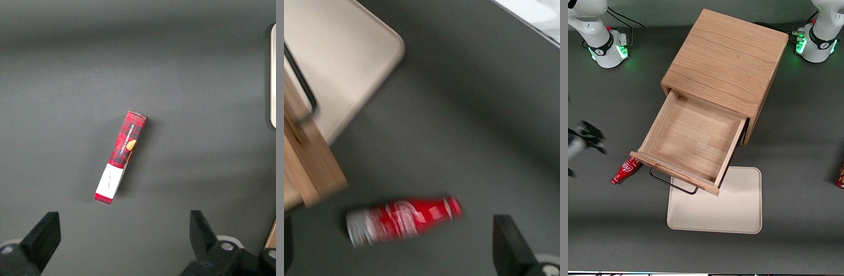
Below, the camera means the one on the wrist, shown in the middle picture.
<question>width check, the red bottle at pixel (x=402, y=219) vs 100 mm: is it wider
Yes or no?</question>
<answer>no</answer>
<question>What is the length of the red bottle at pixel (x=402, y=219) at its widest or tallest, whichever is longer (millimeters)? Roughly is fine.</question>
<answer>roughly 202 mm</answer>
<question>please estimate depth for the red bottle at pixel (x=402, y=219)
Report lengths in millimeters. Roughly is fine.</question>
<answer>roughly 582 mm</answer>
